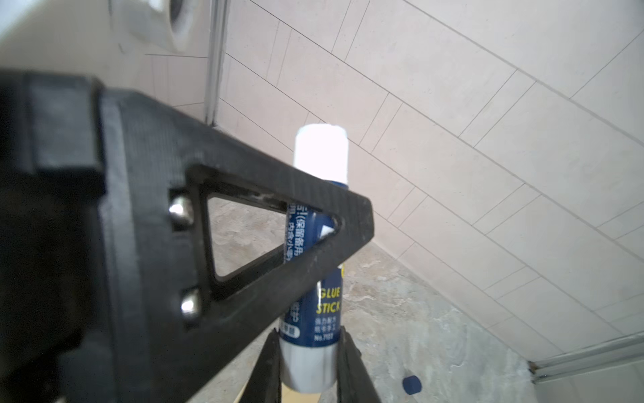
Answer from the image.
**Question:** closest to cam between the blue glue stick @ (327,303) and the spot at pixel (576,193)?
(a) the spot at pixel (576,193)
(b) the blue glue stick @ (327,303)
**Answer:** b

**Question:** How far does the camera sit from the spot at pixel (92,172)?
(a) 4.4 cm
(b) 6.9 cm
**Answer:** a

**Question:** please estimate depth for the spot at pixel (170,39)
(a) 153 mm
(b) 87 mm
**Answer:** b

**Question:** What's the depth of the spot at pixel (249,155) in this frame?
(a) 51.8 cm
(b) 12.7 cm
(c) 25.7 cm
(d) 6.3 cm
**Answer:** d

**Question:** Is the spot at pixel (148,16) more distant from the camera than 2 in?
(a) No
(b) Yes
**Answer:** b

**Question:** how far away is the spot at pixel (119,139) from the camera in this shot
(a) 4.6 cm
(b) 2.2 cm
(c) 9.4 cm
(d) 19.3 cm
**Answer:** a

